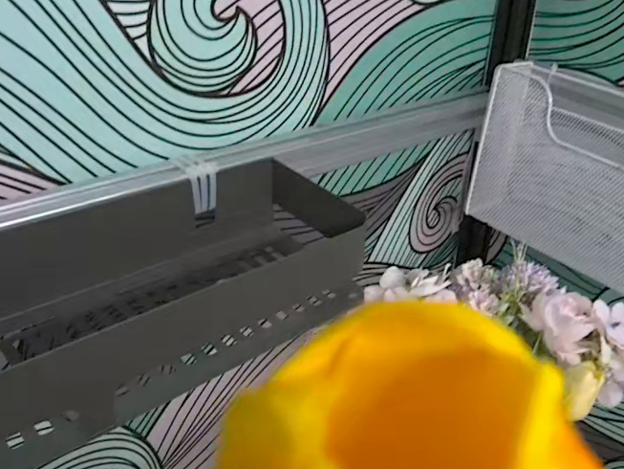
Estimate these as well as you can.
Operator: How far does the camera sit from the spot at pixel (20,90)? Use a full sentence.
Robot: Looking through the camera, the spot at pixel (20,90) is about 0.419 m away.
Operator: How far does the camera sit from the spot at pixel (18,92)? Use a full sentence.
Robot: Looking through the camera, the spot at pixel (18,92) is about 0.418 m away.
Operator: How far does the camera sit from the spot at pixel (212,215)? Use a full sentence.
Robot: Looking through the camera, the spot at pixel (212,215) is about 0.494 m away.
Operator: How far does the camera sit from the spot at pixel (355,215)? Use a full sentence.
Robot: Looking through the camera, the spot at pixel (355,215) is about 0.441 m away.
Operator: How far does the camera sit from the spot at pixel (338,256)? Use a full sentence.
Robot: Looking through the camera, the spot at pixel (338,256) is about 0.420 m away.
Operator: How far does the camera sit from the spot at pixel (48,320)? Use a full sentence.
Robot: Looking through the camera, the spot at pixel (48,320) is about 0.427 m away.
